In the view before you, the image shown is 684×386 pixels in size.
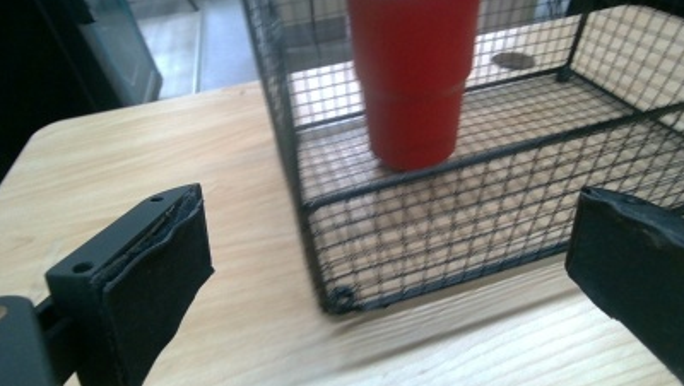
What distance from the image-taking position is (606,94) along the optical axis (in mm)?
360

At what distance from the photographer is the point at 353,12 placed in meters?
0.223

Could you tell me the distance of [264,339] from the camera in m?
0.216

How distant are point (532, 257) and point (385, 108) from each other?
135 millimetres

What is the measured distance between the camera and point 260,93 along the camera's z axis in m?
0.440

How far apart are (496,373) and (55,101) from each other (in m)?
1.354

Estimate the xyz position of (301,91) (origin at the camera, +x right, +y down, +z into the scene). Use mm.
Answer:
(-46, -116, 425)

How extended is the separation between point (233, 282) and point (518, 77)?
0.349m

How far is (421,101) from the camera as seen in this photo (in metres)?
0.239

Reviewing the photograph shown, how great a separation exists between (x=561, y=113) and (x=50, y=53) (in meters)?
1.253

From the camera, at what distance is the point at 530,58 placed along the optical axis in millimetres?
436

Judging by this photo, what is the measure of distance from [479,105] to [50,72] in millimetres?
1206

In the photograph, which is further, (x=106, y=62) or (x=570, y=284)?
(x=106, y=62)

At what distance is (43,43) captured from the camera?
1.005m

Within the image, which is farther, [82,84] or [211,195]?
[82,84]

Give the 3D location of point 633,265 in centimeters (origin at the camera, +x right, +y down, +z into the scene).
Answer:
(5.4, 1.4, 6.8)

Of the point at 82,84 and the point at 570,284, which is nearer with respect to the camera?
the point at 570,284

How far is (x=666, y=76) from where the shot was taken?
381mm

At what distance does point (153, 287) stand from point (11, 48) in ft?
4.287

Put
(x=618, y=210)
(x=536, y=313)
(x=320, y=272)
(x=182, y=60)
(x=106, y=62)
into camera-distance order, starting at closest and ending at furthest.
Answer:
1. (x=618, y=210)
2. (x=320, y=272)
3. (x=536, y=313)
4. (x=106, y=62)
5. (x=182, y=60)

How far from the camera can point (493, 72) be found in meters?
0.420

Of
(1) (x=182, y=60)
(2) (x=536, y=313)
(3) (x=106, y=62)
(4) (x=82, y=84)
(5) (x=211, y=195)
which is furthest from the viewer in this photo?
(1) (x=182, y=60)

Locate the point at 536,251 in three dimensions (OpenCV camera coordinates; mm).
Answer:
(123, 37, 231)
